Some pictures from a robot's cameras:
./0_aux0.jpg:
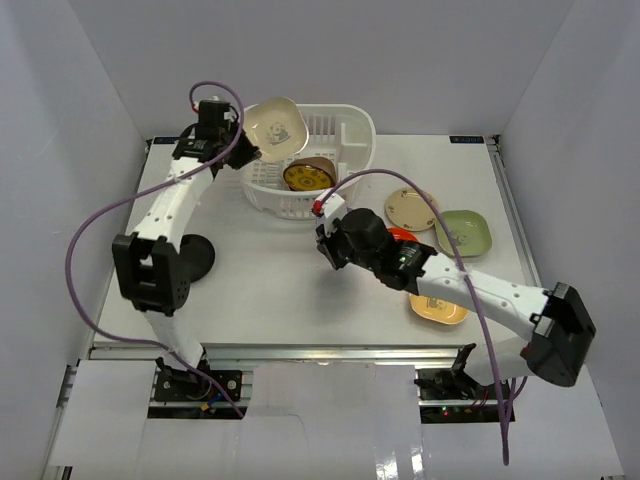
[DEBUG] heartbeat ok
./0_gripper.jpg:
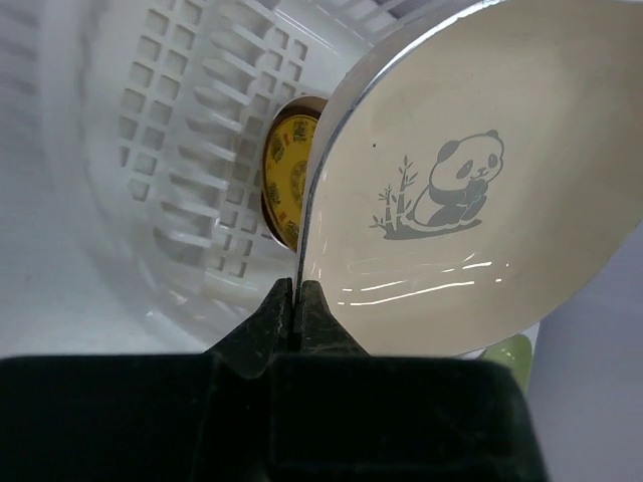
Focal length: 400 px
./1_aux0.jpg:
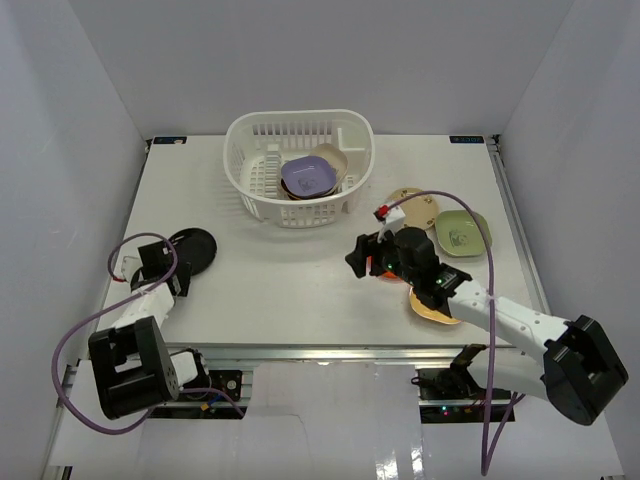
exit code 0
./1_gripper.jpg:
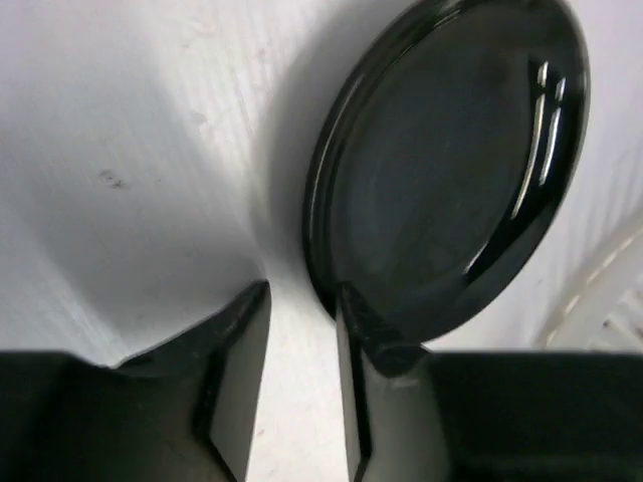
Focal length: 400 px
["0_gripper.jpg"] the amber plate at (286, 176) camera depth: 0.352 meters
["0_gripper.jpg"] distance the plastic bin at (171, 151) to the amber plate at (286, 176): 0.099 meters
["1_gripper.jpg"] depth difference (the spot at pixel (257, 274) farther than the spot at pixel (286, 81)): 0.024 meters
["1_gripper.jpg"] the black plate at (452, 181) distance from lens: 0.164 meters
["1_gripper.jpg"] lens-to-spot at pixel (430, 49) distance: 0.131 meters
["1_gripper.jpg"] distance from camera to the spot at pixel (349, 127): 0.129 meters
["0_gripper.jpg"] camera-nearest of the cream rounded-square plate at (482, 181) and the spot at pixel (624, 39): The spot at pixel (624, 39)
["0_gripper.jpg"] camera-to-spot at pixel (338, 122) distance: 0.119 meters
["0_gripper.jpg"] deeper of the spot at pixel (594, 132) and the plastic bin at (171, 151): The plastic bin at (171, 151)
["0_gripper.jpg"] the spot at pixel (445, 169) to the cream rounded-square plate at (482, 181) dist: 0.021 meters
